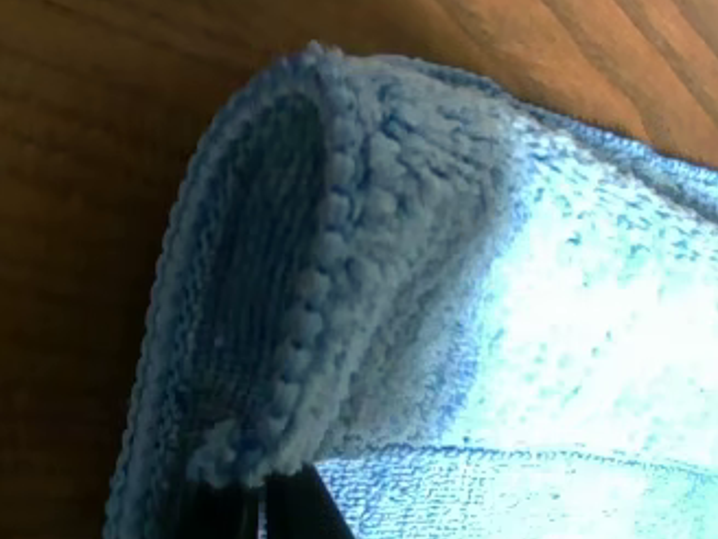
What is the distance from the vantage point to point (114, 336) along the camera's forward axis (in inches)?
3.24

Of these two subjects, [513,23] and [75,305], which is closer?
[75,305]

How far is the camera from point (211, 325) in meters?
0.084

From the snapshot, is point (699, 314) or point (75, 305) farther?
point (699, 314)

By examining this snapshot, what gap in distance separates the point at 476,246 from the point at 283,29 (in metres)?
0.045

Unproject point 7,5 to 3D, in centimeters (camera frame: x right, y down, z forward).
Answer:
(-3.5, -2.6, 6.6)

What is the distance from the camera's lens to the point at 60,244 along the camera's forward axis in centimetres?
7.5

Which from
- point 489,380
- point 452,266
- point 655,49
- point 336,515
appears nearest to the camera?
point 336,515

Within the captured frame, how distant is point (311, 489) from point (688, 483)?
0.167 m

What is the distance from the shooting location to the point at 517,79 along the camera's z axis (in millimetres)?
127

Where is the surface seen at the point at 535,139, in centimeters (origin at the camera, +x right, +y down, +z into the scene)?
(2.8, -2.1, 11.8)

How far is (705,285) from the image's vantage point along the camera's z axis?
6.81 inches

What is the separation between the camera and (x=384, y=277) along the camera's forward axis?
0.302ft

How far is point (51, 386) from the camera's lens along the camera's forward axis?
0.255 feet

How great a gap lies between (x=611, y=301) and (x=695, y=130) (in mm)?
58

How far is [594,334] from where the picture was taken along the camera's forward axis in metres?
0.150

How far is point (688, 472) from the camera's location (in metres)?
0.211

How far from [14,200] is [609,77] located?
12.0cm

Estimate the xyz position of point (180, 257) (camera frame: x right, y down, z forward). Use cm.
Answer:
(-2.1, -0.1, 8.2)

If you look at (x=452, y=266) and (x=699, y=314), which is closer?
(x=452, y=266)

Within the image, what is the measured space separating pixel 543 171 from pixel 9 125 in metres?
0.083

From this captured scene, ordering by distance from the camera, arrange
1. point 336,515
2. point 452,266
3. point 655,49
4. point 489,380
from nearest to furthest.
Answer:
point 336,515 → point 452,266 → point 489,380 → point 655,49

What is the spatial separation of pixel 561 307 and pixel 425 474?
0.130ft
